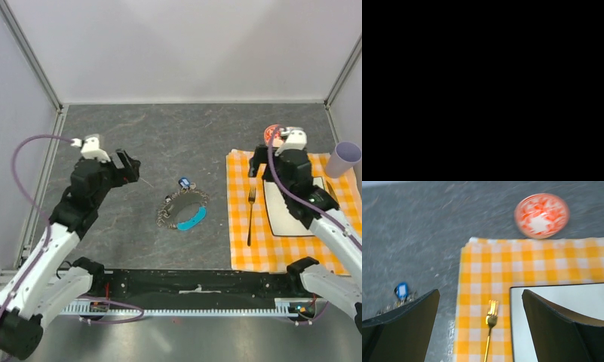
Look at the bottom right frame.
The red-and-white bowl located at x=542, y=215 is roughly 0.117 m across.
